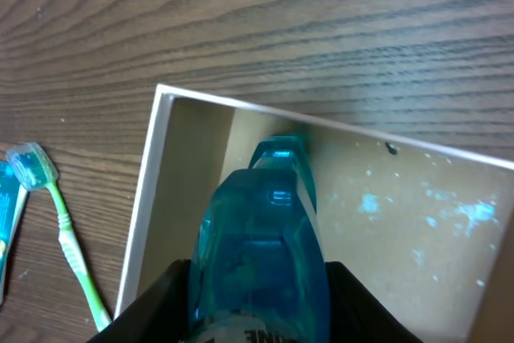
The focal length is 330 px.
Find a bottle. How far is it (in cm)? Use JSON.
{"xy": [257, 298], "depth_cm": 6.9}
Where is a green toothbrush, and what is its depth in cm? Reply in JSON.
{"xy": [35, 173], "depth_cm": 24.6}
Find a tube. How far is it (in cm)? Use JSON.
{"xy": [4, 192], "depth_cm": 25.7}
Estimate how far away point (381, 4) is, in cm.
20.0
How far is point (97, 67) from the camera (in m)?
0.246
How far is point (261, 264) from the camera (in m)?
0.072
